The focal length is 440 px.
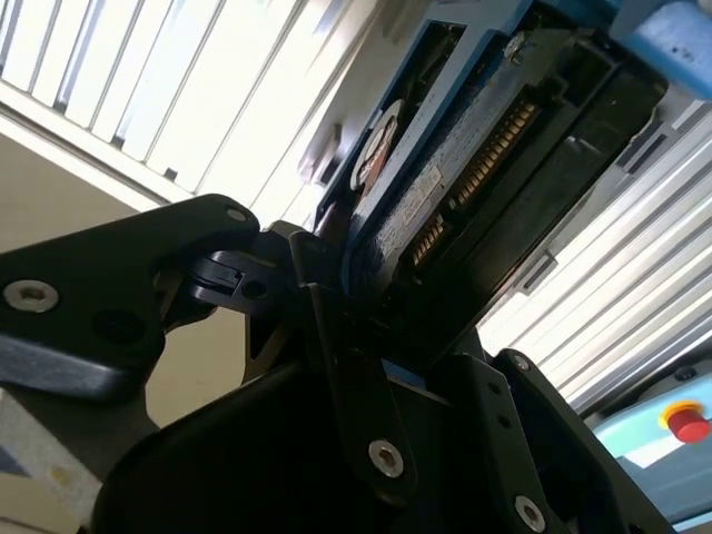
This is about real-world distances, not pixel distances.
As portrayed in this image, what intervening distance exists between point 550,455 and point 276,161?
266mm

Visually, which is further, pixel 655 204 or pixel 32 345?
pixel 655 204

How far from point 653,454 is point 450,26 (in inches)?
17.72

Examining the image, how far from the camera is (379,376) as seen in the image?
83mm

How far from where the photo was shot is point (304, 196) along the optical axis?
33.0cm

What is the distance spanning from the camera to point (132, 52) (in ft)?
0.93

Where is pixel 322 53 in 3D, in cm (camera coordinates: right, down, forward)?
(-2.0, -13.4, 27.9)

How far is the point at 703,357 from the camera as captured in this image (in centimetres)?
40.0

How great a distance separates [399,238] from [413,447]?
5.3 centimetres

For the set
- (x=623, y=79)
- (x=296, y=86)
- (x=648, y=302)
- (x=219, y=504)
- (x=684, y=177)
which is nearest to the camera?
(x=219, y=504)

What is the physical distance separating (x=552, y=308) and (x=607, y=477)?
1.020 ft

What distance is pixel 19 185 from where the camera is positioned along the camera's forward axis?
32.9 cm

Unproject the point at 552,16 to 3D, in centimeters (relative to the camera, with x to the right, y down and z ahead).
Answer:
(4.4, -5.5, 9.6)

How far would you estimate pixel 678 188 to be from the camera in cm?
32.0

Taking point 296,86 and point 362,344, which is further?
point 296,86

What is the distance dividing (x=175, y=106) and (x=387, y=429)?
0.960ft

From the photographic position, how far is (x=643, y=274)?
359mm

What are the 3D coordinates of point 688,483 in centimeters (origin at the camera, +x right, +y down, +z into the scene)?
(33.8, 22.2, 44.2)

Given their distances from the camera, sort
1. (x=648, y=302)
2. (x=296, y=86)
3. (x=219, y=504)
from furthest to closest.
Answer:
1. (x=648, y=302)
2. (x=296, y=86)
3. (x=219, y=504)

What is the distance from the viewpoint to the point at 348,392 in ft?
0.25

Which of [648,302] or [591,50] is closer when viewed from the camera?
[591,50]

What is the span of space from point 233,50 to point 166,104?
0.198ft

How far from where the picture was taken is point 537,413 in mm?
107
